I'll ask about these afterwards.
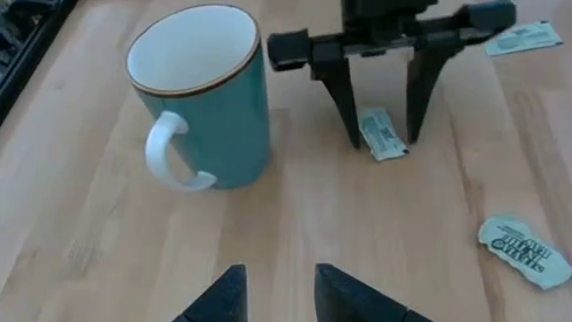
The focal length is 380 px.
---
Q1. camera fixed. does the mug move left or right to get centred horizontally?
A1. Right.

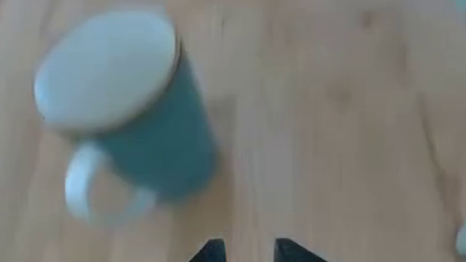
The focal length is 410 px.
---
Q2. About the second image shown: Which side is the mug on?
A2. Left.

